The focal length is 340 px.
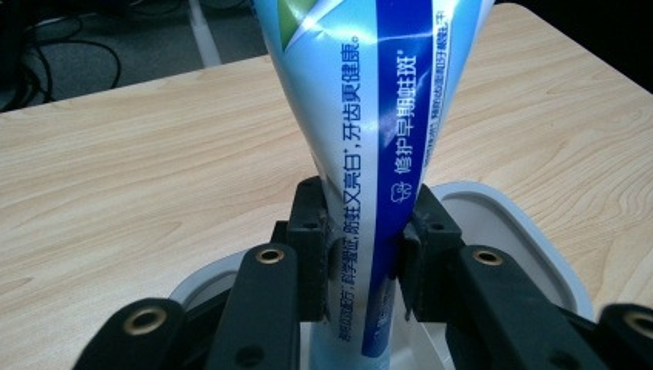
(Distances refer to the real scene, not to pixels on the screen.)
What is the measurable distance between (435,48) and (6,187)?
0.333 metres

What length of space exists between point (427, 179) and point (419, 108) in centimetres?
23.1

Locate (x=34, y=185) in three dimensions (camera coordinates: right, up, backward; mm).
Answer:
(-230, 0, -262)

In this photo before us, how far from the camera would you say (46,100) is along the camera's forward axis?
1.148 metres

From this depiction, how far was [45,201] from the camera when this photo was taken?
0.255 m

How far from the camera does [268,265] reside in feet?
0.225

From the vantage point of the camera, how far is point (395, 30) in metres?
0.067

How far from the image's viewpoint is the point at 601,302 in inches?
9.50

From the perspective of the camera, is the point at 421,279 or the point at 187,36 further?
the point at 187,36

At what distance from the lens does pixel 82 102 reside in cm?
31.5

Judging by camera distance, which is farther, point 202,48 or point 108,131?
point 202,48

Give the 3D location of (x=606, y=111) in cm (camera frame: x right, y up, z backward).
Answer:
(30.5, 8.1, -36.3)

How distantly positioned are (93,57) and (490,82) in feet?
4.891

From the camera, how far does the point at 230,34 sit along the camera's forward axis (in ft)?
4.778

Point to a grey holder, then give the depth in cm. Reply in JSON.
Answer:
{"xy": [501, 232], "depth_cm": 15.0}

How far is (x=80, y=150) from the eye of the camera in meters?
0.284

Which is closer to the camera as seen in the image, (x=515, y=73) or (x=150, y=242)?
(x=150, y=242)

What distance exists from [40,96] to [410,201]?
1.526 metres
